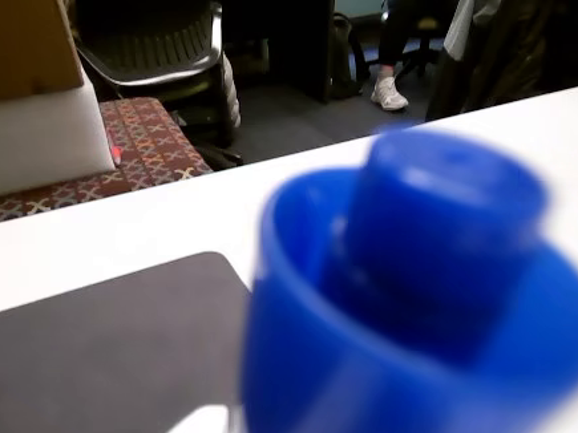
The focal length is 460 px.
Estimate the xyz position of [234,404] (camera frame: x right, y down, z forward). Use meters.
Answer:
(-0.017, 0.059, 0.145)

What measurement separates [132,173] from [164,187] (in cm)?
34.5

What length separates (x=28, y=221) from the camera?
0.24m

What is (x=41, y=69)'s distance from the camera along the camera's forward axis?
1.621 ft

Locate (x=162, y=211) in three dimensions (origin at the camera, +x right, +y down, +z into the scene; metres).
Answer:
(-0.068, -0.002, 0.244)

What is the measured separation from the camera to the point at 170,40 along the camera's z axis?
1.44 m

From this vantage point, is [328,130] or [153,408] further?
[328,130]

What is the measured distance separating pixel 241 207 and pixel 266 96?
8.063ft

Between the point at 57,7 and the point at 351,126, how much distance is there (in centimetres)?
181.6

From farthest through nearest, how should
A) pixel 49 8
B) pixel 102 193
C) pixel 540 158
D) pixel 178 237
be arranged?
pixel 102 193, pixel 49 8, pixel 540 158, pixel 178 237

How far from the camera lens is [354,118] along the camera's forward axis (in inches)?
89.59

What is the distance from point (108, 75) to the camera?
1.23 metres

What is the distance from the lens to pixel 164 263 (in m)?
0.20

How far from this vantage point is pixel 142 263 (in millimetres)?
208

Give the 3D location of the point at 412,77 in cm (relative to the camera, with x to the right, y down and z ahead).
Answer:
(72.2, -81.5, 274.7)

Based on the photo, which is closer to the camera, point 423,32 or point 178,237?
point 178,237

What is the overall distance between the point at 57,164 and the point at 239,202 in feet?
1.29

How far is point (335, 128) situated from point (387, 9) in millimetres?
628

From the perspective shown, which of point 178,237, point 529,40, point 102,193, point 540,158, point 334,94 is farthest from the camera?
point 334,94

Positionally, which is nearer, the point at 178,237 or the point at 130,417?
the point at 130,417

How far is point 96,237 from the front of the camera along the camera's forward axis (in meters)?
0.23

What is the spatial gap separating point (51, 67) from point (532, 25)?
0.77 m

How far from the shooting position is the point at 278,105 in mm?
2469
